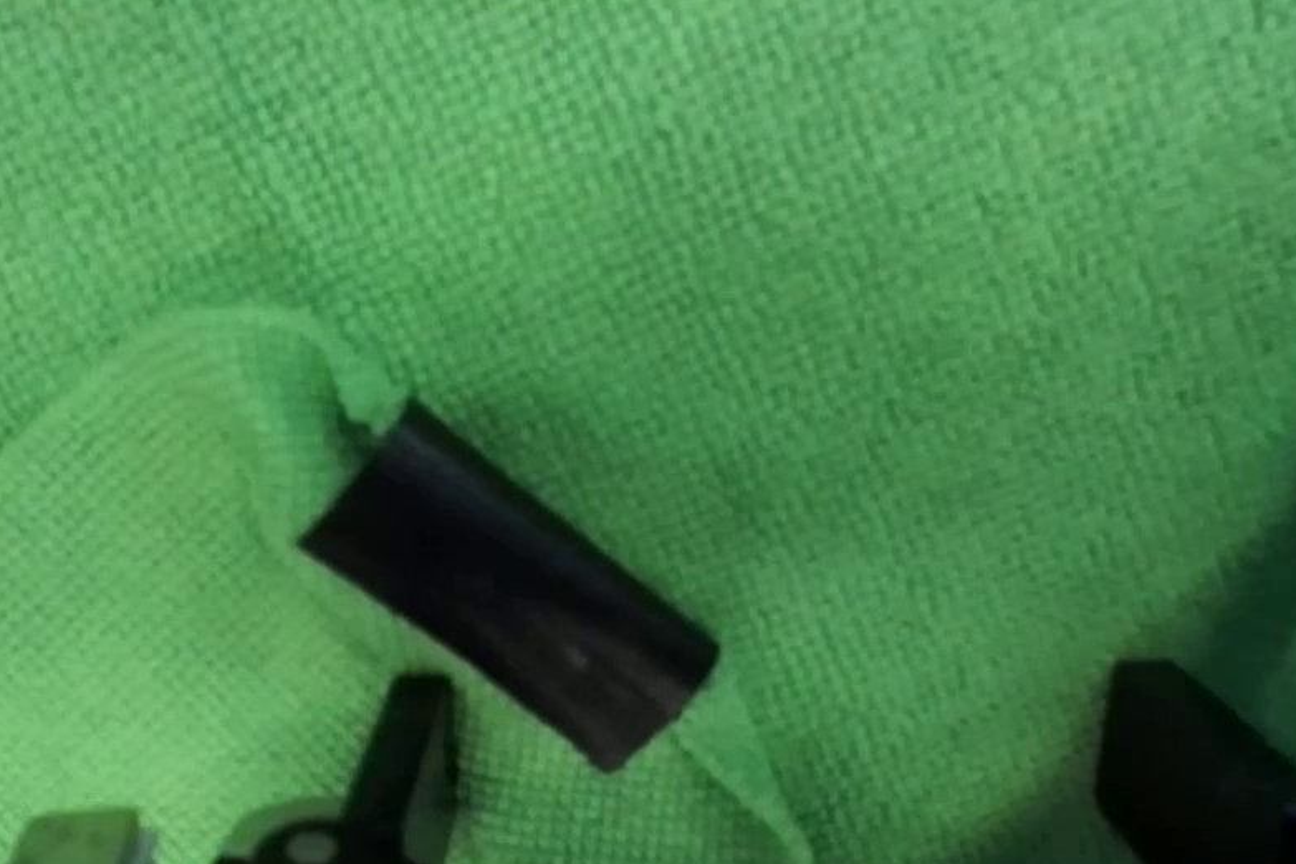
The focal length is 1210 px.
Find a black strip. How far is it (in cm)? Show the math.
Location: (510, 588)
Opposite edges: (358, 473), (671, 723)
Size in pixels = √((671 - 358)² + (723 - 473)²) = 401 px
Actual size ≈ 4.8 cm
Depth = focal length · actual size / size in pixels = 1210 · 4.8 / 401 = 14.5 cm
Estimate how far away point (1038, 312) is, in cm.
14.7
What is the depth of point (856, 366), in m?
0.148
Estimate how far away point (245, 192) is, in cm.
14.2
